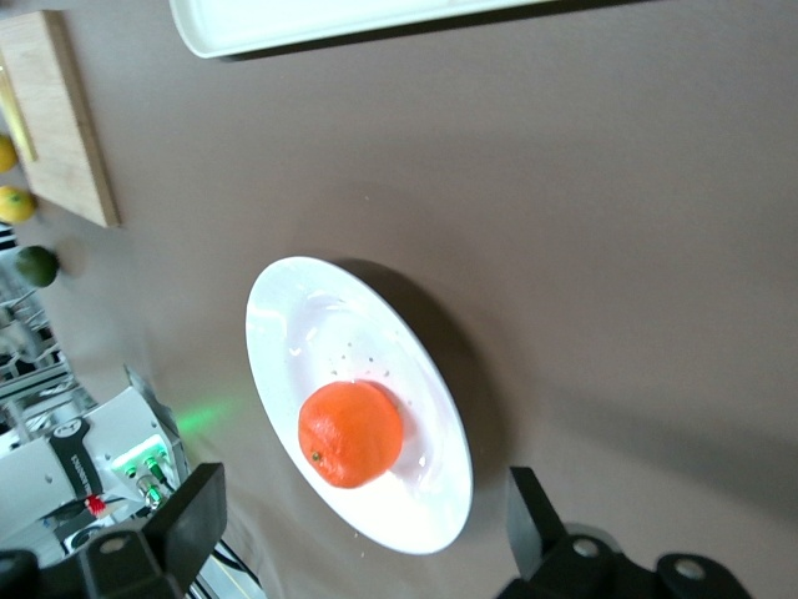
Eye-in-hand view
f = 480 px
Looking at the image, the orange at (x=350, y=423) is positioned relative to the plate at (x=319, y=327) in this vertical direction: down.
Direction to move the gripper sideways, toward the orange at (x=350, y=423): left.
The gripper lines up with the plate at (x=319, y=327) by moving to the left.
